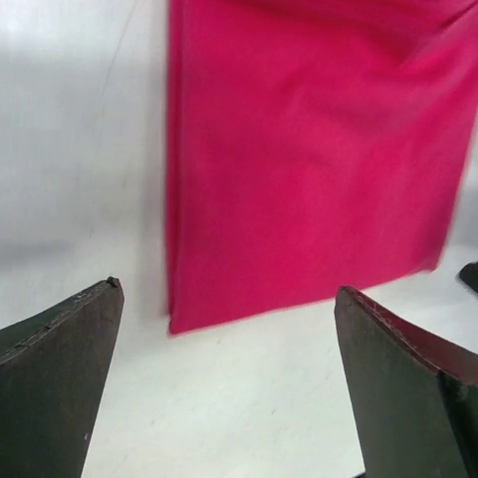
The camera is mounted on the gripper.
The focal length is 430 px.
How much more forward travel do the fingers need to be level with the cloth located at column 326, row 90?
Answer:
12.7 centimeters
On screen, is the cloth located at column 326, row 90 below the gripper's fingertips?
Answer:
no
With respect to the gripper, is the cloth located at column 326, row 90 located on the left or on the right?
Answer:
right
